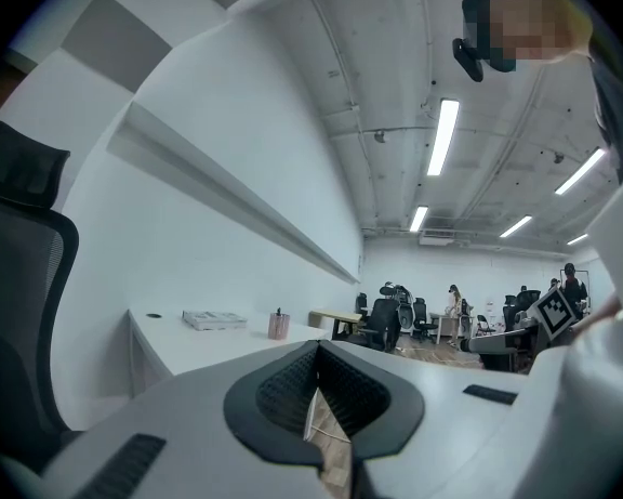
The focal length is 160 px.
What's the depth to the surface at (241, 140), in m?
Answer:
0.80
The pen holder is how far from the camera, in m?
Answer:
0.62
